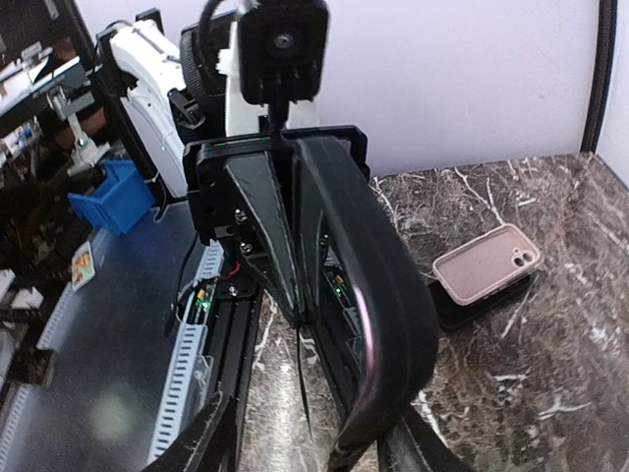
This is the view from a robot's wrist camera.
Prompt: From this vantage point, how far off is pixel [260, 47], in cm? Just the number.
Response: 12.1

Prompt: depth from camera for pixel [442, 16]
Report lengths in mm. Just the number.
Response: 460

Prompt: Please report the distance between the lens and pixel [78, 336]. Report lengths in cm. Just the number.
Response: 51.5

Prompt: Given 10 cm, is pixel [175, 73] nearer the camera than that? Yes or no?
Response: No.

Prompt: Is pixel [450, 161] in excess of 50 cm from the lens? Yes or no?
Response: Yes.

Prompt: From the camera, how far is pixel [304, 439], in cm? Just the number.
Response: 33.1

